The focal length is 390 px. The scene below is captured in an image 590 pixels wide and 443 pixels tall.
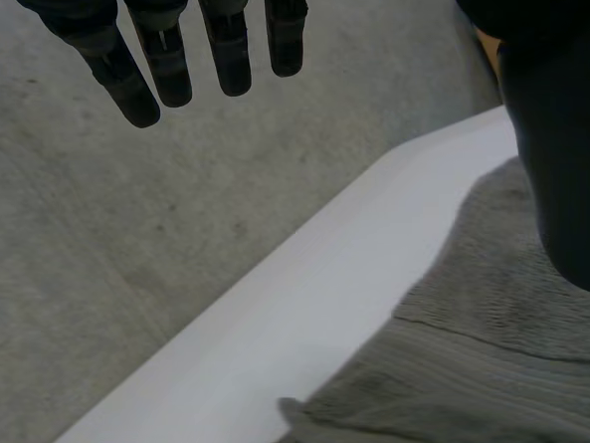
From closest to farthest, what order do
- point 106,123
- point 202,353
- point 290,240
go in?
point 202,353, point 106,123, point 290,240

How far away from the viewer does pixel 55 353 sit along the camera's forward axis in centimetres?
52.9

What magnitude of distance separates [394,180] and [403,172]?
0.026 m

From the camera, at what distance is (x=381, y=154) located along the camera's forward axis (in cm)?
90.9

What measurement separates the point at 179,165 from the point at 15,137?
228 millimetres

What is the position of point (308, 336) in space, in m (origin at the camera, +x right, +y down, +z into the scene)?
(0.014, 0.112, 0.380)

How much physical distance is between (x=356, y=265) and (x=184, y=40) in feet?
1.673

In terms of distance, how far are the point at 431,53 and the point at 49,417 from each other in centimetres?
113.4

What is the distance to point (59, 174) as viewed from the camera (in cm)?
55.8

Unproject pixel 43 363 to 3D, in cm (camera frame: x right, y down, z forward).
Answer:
(-33.7, 19.1, 52.0)

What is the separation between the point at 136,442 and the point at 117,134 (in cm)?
43.6

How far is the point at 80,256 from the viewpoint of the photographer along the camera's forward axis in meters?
0.559

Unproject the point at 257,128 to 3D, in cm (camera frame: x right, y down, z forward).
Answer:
(-7.2, -17.6, 74.2)

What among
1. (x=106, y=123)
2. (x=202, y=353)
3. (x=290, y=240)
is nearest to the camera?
(x=202, y=353)

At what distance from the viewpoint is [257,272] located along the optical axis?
2.189ft

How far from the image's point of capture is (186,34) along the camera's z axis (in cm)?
68.8

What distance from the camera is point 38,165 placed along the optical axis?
546 mm

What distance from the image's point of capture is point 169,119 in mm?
655

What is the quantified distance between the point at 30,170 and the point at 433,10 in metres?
1.064

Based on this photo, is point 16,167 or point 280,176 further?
point 280,176

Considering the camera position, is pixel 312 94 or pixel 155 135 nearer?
pixel 155 135

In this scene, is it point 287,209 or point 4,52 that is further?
point 287,209

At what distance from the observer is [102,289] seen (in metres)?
0.570
